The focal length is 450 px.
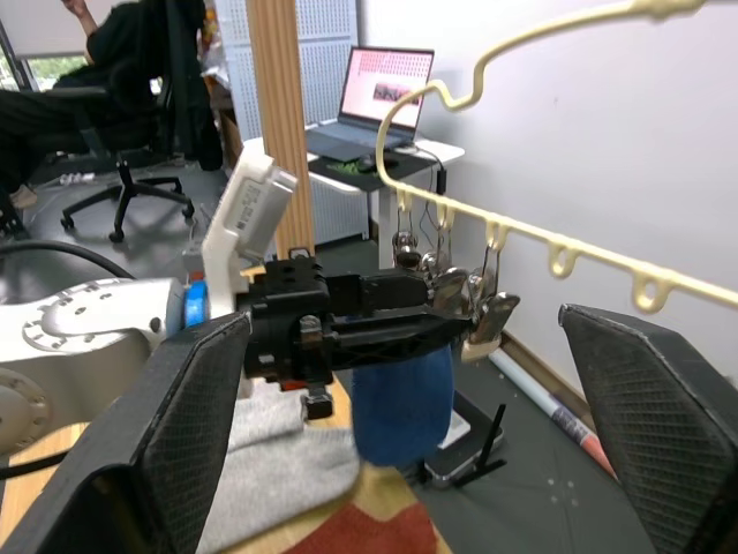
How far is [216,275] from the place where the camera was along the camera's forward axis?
7.97 inches

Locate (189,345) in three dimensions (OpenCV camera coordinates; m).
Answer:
(-0.031, 0.013, 0.078)

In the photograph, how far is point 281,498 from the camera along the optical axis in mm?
353

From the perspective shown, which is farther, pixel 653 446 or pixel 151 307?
pixel 151 307

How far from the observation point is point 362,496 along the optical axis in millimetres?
358

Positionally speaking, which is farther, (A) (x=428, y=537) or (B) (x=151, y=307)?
(A) (x=428, y=537)

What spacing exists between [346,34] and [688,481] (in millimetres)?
1683

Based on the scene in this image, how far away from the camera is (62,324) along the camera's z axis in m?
0.189

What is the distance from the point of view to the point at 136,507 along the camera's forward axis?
0.060m

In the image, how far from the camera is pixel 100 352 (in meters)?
0.183

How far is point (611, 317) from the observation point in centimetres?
9.1

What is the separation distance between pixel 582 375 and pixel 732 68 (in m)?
0.877

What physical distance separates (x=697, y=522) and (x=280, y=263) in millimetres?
191

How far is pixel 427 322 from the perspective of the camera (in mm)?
213

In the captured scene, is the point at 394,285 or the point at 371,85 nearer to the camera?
the point at 394,285

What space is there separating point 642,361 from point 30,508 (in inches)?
3.66

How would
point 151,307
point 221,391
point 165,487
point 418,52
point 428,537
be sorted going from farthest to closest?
point 418,52 > point 428,537 > point 151,307 > point 221,391 > point 165,487

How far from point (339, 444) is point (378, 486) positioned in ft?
0.155

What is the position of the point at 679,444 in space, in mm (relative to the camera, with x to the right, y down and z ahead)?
(47, 26, 67)

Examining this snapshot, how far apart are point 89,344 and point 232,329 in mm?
125

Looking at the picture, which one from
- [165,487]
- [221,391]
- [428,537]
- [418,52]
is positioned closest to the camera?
[165,487]

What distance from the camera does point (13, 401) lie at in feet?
0.582

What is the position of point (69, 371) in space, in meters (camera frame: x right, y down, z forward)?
(-0.122, 0.040, 0.181)
